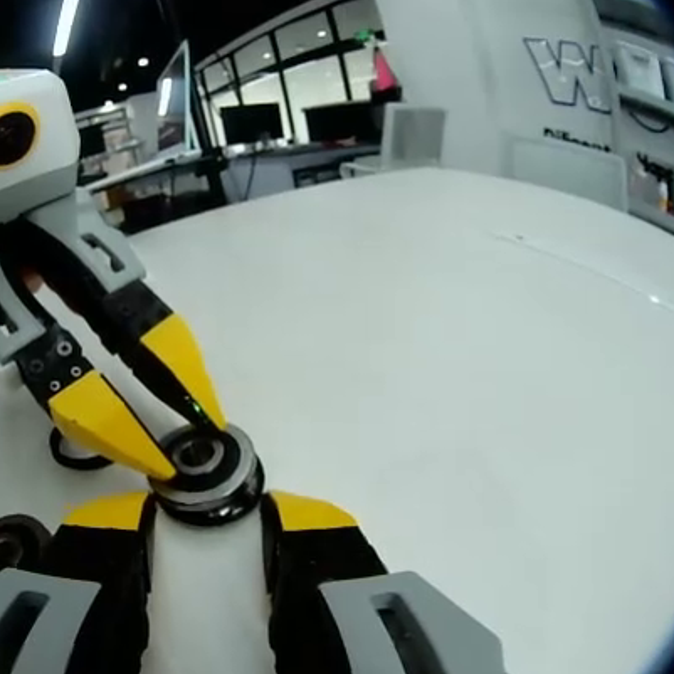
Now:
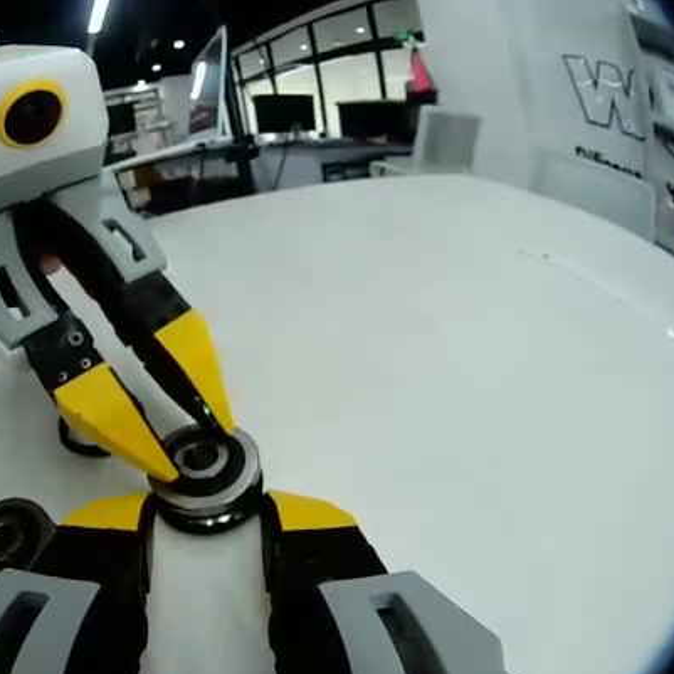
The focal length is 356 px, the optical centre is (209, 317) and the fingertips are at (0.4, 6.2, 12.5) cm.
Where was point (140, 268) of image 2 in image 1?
[120, 278]
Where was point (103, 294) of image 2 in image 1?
[86, 307]
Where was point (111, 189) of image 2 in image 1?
[87, 204]
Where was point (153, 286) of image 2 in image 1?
[135, 294]
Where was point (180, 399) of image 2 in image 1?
[171, 400]
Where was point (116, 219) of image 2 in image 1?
[94, 233]
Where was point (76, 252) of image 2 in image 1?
[57, 268]
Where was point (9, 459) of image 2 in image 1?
[5, 476]
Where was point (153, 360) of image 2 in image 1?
[141, 365]
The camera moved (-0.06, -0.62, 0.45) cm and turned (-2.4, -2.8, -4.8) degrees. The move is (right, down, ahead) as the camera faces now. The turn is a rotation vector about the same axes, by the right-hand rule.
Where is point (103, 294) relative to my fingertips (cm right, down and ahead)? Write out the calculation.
Match in image 1: (86, 307)
Lens distortion: too large to triangulate
Depth by eye ~ 14.3 cm
Right of the camera = (x - centre x) * depth / focal length = (103 - 209) * 14.3 / 356 = -4.3 cm
Down from the camera = (y - centre y) * depth / focal length = (294 - 317) * 14.3 / 356 = -0.9 cm
Offset = (right, down, depth) - fingertips = (-4.3, -0.9, 14.3) - (0.4, 6.2, 12.5) = (-4.7, -7.1, 1.8) cm
If I closed now, would that point be between the fingertips? no
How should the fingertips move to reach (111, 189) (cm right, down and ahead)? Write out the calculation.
Match in image 1: (87, 204)
Lens distortion: small
Without the rotation = (87, 204) rotated by (2.4, 2.8, 4.8) degrees = (115, 180)
Shift in y = 180 - 189 = -9 px, too small to triangulate
Depth by eye ~ 14.2 cm
Right of the camera ~ -4.2 cm
Down from the camera ~ -5.5 cm
Offset = (right, down, depth) - fingertips = (-4.2, -5.5, 14.2) - (0.4, 6.2, 12.5) = (-4.6, -11.7, 1.7) cm
If I closed now, would that point be between the fingertips? no
